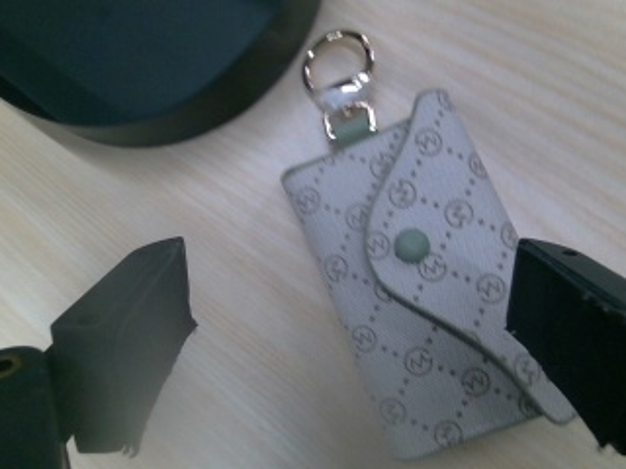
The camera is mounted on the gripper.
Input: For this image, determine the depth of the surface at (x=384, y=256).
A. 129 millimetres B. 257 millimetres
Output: A. 129 millimetres
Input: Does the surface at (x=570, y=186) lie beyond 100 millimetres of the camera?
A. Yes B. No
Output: A. Yes
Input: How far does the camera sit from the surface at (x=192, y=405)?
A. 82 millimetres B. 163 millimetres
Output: B. 163 millimetres
